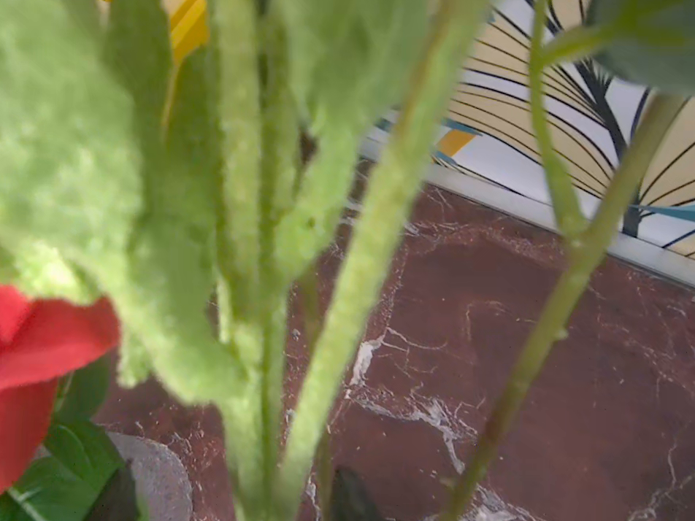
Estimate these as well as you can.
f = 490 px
Prompt: Find the depth of pixel (547, 471).
Response: 38.8 centimeters

Prompt: i need the depth for pixel (444, 493)
Response: 38.0 centimeters

Prompt: depth from camera for pixel (335, 372)
Response: 8.5 centimeters

Prompt: I want to know how far pixel (187, 475) is from the camera.
Response: 37.2 centimeters

Prompt: Is the separation between pixel (513, 285) and the camera under 20 centimeters? (Y/N)
Response: N

Prompt: What's the z-distance of pixel (424, 505) from the camera?
Response: 37.6 centimeters

